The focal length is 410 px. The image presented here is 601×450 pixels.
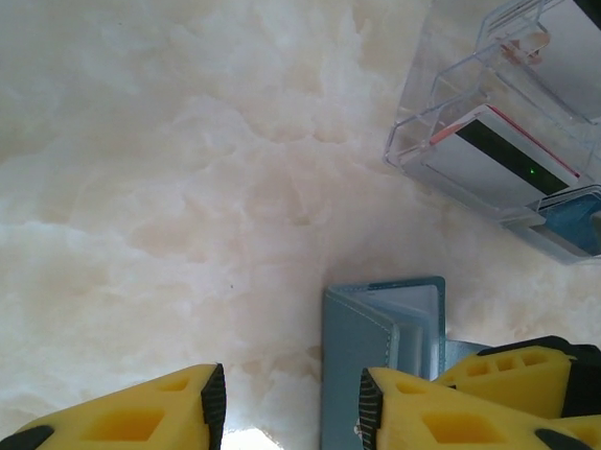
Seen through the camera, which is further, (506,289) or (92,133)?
(506,289)

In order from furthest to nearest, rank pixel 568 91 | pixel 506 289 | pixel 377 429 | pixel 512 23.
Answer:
1. pixel 506 289
2. pixel 568 91
3. pixel 512 23
4. pixel 377 429

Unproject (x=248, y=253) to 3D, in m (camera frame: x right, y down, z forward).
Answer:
(-0.025, 0.014, 0.197)

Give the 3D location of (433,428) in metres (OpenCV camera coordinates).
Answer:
(0.023, 0.035, 0.071)

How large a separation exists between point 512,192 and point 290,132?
5.56 inches

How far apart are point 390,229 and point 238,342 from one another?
0.106 meters

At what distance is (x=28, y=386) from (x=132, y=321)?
0.146 ft

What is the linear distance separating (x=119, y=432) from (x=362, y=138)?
18.9cm

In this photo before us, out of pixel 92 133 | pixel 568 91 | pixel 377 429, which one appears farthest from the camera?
pixel 568 91

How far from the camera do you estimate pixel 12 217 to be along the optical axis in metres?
0.151

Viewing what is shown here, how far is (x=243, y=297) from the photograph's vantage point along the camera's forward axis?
19.6 cm

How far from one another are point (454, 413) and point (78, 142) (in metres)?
0.161

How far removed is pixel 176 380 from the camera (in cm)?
8.0

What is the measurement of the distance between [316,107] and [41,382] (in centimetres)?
17.4

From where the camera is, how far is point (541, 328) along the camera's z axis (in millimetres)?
311

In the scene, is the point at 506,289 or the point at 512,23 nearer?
the point at 512,23

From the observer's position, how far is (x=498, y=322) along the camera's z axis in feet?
0.939

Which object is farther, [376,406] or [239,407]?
[239,407]

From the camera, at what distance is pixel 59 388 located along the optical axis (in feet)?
0.523

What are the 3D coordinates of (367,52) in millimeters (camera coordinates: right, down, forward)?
(36, -94, 227)

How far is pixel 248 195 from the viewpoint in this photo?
196 mm

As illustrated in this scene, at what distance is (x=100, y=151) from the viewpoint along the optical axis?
6.51 inches

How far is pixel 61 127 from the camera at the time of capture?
15.8 cm
